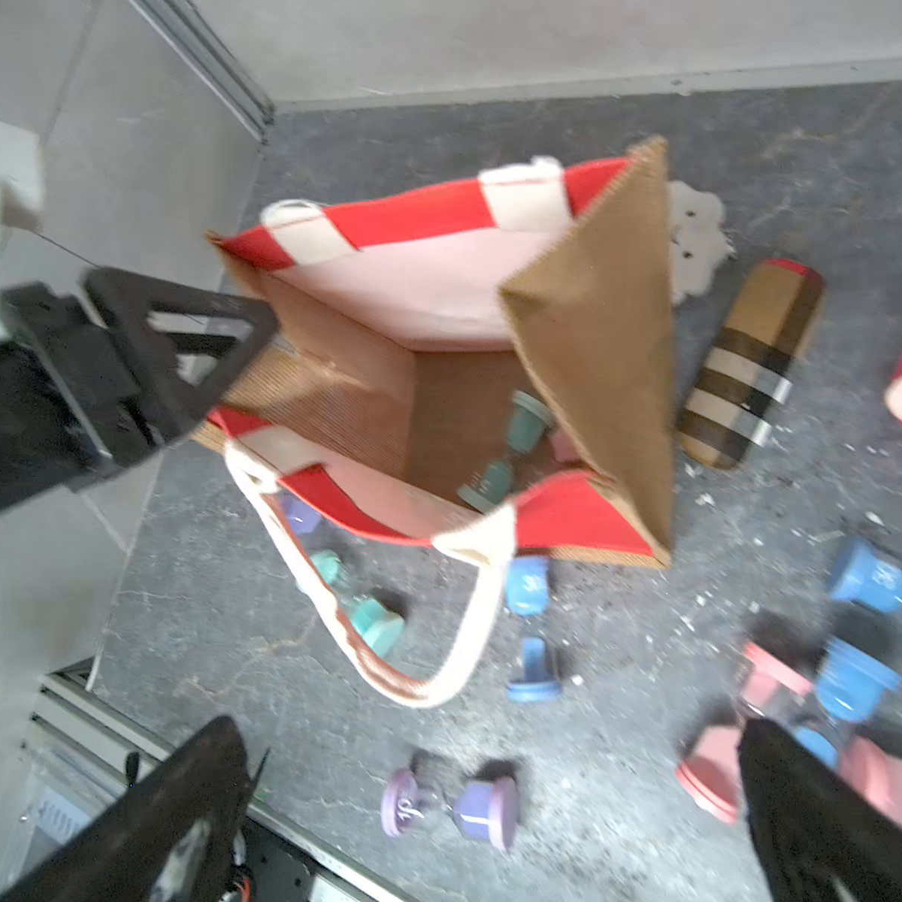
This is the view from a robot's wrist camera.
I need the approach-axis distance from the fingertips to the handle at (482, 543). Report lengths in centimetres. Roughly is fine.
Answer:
~10 cm
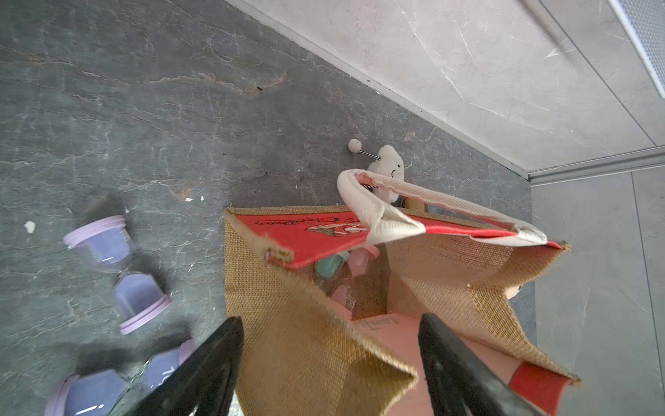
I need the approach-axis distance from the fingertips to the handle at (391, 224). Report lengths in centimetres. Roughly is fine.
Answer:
~3 cm
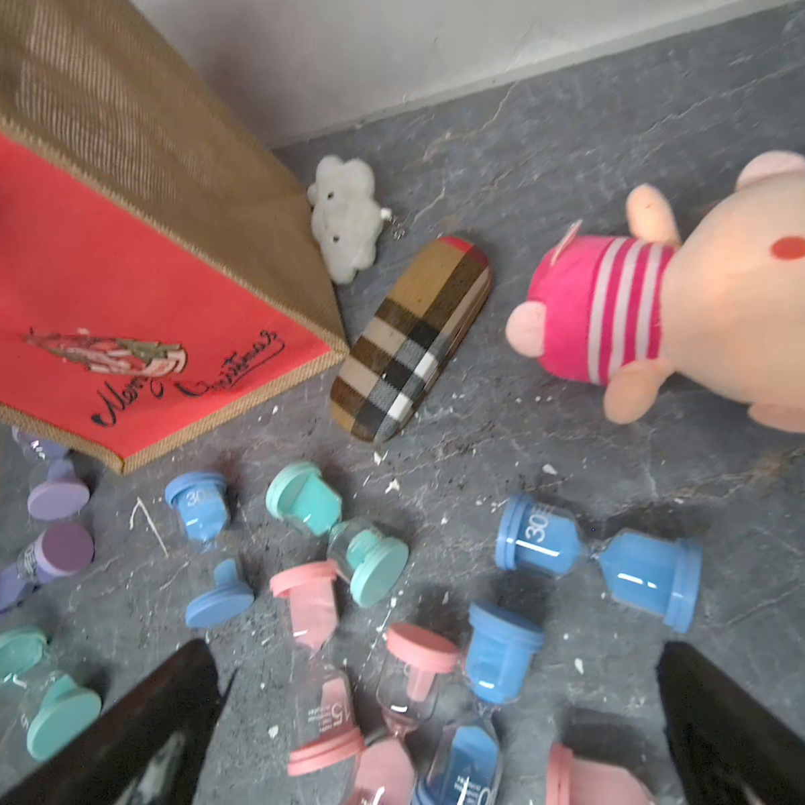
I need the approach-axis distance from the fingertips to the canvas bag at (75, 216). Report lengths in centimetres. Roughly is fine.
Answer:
~17 cm
